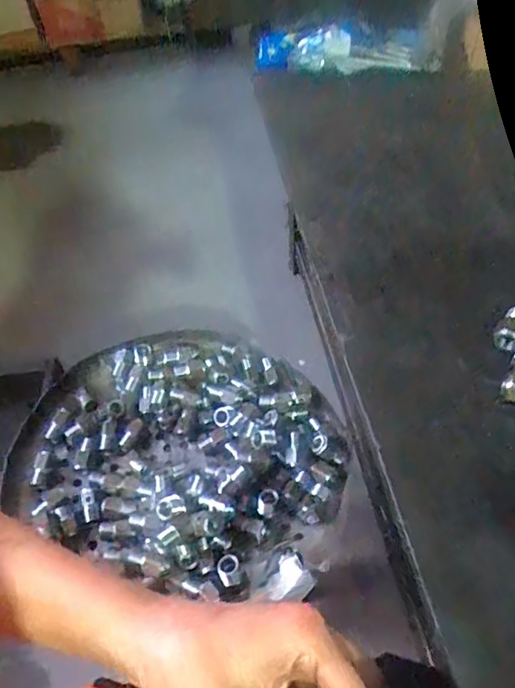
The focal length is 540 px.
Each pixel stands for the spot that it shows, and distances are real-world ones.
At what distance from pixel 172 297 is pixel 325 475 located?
985 mm

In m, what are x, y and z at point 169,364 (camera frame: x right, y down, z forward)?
(-0.116, 0.027, 0.720)

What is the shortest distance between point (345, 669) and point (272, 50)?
0.78m

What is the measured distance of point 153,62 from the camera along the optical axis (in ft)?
5.47

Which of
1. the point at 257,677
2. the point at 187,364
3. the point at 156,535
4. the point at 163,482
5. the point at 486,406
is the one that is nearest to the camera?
the point at 257,677

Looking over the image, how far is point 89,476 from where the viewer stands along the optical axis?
2.126 ft

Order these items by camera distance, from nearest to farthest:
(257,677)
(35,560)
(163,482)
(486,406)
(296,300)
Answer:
(257,677) < (35,560) < (486,406) < (163,482) < (296,300)

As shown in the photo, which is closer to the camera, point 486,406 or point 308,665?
point 308,665

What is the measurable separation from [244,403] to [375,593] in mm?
496

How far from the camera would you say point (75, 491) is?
2.125 ft

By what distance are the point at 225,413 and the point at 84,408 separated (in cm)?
17.7

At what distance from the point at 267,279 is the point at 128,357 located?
0.74 metres

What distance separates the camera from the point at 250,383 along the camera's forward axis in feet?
2.30

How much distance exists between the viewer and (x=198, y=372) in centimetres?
70.9

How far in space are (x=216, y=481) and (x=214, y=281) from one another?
0.87 metres

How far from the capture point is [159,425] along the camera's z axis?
0.68 metres

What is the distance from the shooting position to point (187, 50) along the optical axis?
1386 millimetres

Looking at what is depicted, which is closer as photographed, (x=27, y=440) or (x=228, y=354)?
(x=27, y=440)

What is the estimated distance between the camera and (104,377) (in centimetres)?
72.1

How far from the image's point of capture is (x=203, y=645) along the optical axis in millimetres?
238

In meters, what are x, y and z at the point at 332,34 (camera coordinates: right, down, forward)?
(0.104, -0.427, 0.751)

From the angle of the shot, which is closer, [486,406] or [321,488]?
[486,406]

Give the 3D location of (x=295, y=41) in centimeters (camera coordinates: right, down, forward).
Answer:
(5.4, -43.1, 77.5)
